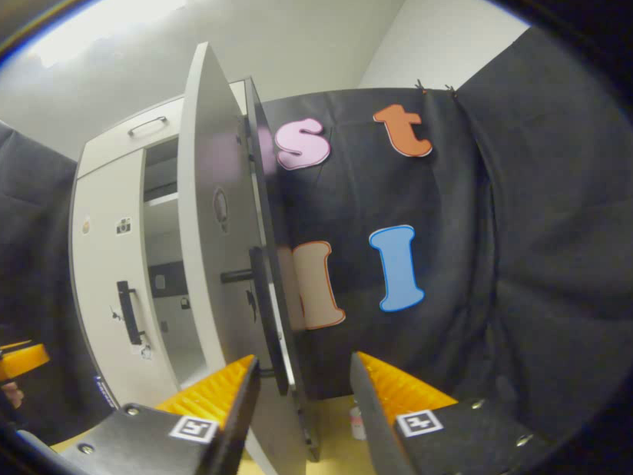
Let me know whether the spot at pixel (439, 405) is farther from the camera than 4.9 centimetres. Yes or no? yes
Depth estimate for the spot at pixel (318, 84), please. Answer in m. 2.094
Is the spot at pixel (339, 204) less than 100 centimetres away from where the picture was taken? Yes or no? yes
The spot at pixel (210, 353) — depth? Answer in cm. 14.1
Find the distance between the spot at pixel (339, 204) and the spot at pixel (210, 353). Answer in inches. 28.0
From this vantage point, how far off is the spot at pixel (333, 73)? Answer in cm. 195.6
